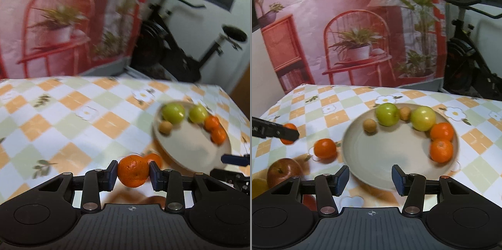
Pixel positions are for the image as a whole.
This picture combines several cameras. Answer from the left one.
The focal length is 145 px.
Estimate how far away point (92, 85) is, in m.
0.358
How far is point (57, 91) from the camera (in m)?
0.319
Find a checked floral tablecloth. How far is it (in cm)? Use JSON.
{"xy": [68, 119], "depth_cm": 27.2}
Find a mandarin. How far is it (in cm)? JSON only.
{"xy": [133, 171], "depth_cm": 13.9}
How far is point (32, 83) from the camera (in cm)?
32.2
